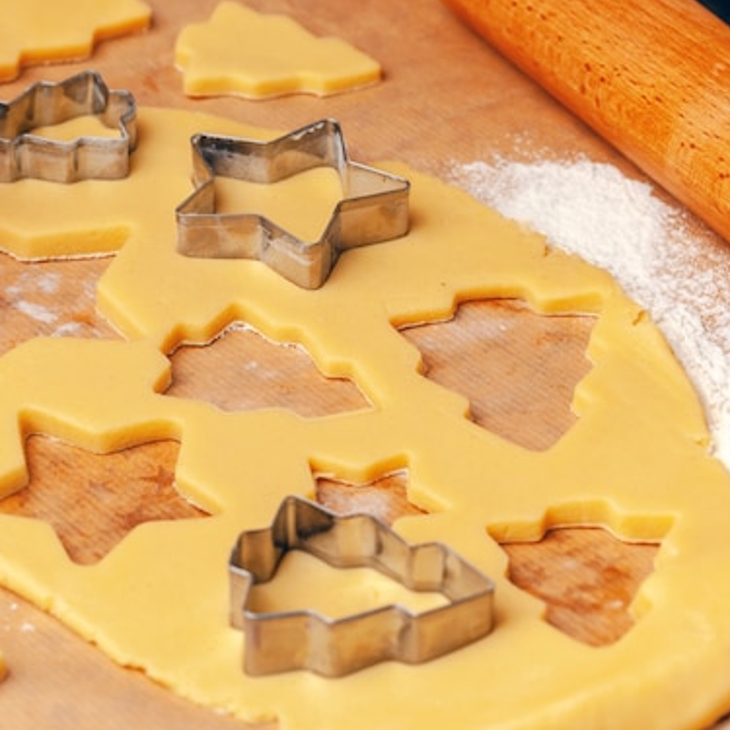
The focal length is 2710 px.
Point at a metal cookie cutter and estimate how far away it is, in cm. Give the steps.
Position in the image: (365, 625)
Opposite edges: (232, 586), (491, 606)
Apparent size = √((491 - 232)² + (606 - 586)²) = 260 px
True size ≈ 6.4 cm
Distance from the camera = focal length × true size / apparent size = 2710 × 6.4 / 260 = 66.7 cm
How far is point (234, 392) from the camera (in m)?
0.77
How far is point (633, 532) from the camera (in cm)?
71.7
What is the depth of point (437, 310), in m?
0.79
